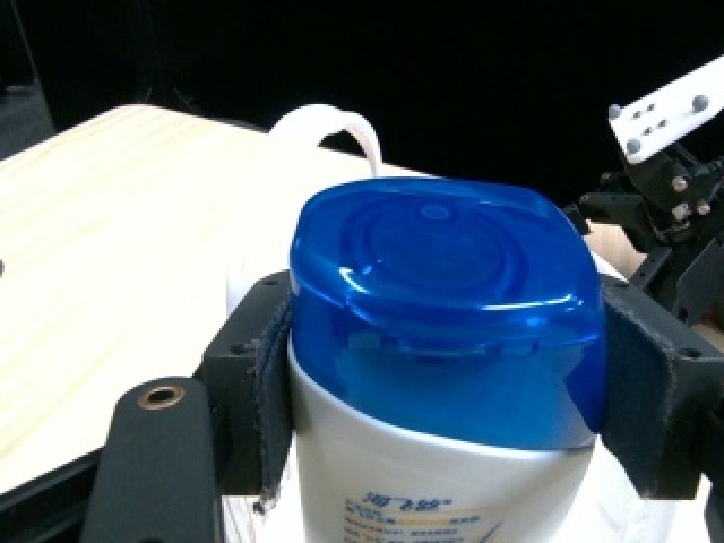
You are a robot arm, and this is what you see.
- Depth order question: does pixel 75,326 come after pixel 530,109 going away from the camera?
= No.
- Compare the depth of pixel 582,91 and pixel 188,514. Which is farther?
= pixel 582,91
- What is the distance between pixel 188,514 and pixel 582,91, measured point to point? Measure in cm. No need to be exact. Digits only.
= 106
